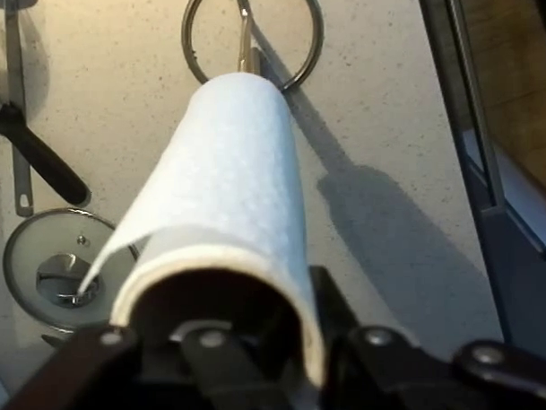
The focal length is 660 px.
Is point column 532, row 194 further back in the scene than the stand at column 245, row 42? yes
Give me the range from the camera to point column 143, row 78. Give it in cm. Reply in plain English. The range from the camera to point column 143, row 78 is 68.6cm.
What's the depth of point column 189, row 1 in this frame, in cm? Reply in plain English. The distance from the camera to point column 189, row 1 is 65.4cm.
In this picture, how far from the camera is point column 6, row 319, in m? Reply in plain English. The range from the camera to point column 6, row 319 is 0.798m.
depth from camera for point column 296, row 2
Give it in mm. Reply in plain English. From where the picture was taken, point column 296, row 2 is about 664mm away.
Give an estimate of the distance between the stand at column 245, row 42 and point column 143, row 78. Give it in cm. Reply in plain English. In the real scene, the stand at column 245, row 42 and point column 143, row 78 are separated by 16.0cm, point to point.
